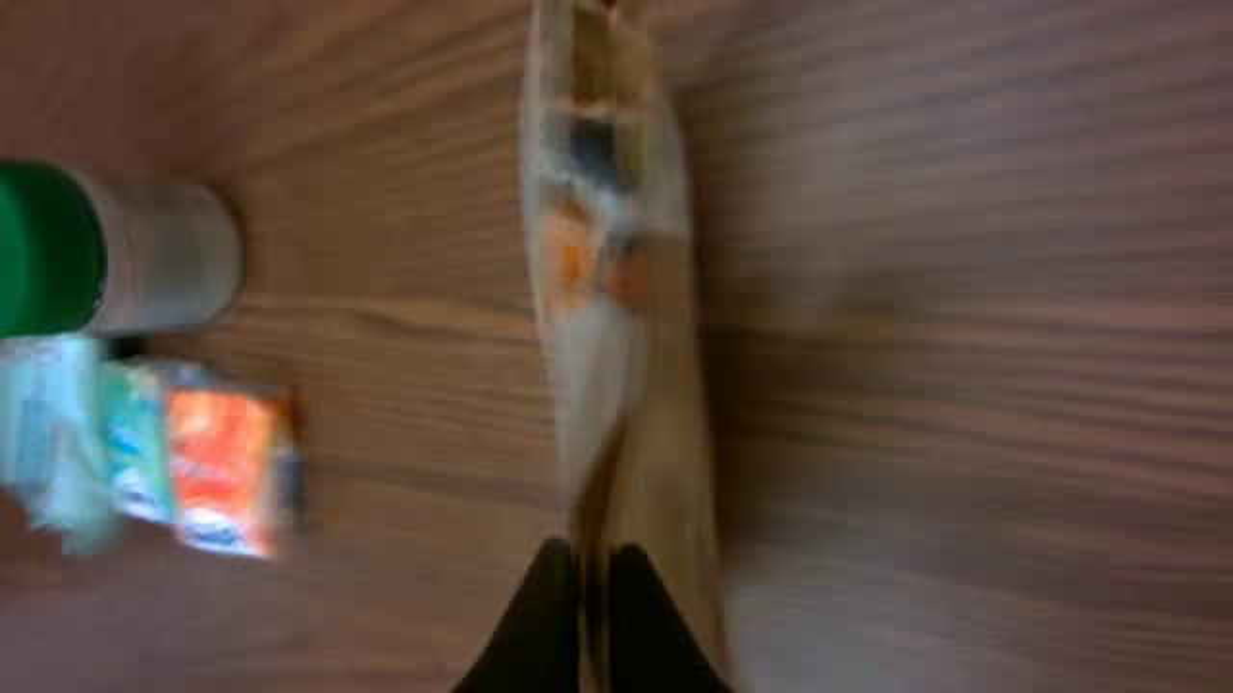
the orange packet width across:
2.1 in
